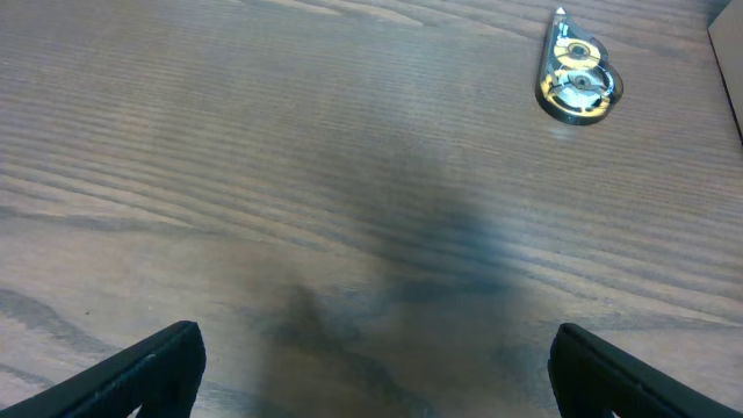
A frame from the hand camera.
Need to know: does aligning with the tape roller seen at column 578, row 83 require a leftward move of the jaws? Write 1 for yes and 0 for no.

0

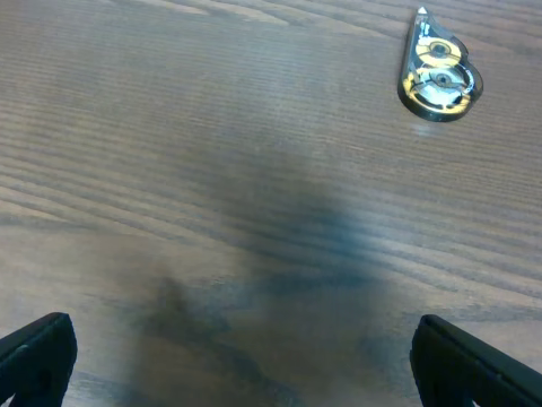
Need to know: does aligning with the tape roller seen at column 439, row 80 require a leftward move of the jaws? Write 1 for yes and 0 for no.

0

